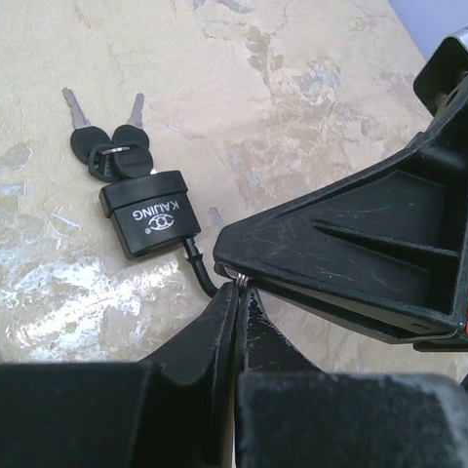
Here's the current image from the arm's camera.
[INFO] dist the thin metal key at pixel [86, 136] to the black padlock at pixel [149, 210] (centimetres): 7.5
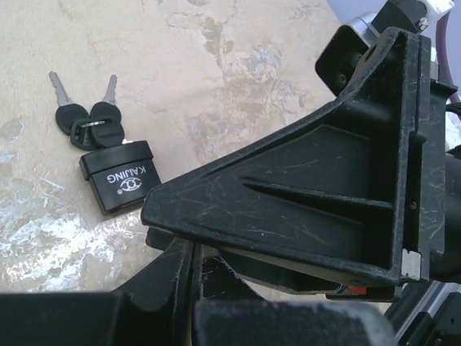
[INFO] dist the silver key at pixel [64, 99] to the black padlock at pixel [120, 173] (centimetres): 9.0
